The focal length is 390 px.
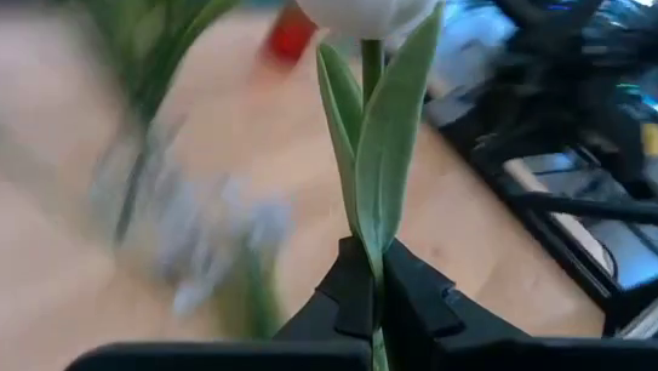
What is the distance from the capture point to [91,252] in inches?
11.67

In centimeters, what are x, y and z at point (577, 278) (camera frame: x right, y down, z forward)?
(41.8, 15.6, 65.0)

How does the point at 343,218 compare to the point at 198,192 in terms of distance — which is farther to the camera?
the point at 343,218

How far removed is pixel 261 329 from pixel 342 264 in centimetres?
26.0

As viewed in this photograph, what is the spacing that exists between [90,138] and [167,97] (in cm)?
10.0

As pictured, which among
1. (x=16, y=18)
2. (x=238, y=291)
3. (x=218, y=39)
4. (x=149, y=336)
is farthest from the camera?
(x=218, y=39)

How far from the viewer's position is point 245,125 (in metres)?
0.46

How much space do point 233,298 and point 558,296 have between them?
0.52 metres

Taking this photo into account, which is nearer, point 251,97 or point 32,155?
point 32,155

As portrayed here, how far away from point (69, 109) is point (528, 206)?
0.66m

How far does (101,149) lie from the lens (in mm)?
352

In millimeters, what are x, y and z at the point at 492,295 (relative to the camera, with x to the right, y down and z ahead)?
(222, 149, 527)

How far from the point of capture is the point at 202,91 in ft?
1.50

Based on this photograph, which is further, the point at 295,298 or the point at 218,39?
the point at 218,39

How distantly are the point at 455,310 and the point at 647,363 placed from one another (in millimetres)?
32

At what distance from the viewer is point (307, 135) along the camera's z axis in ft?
1.63

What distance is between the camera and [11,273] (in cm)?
26.5

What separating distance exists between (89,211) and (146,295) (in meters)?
0.08

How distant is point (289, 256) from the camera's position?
377 mm

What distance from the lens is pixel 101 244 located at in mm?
303

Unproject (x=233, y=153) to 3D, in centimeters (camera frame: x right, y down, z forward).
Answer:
(-10.2, -3.4, 42.2)

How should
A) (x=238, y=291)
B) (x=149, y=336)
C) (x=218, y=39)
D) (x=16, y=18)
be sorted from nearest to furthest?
1. (x=149, y=336)
2. (x=238, y=291)
3. (x=16, y=18)
4. (x=218, y=39)

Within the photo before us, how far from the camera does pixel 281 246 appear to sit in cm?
38.0
